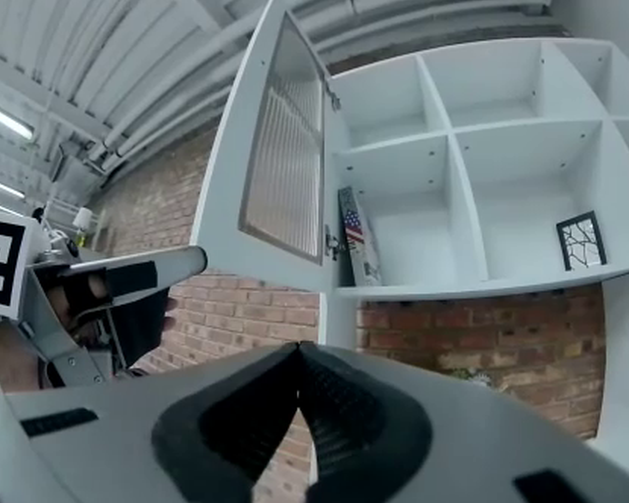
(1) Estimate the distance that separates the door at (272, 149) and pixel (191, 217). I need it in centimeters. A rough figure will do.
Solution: 108 cm.
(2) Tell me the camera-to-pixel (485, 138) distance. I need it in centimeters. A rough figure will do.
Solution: 39 cm.
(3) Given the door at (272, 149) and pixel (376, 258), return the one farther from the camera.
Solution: Pixel (376, 258).
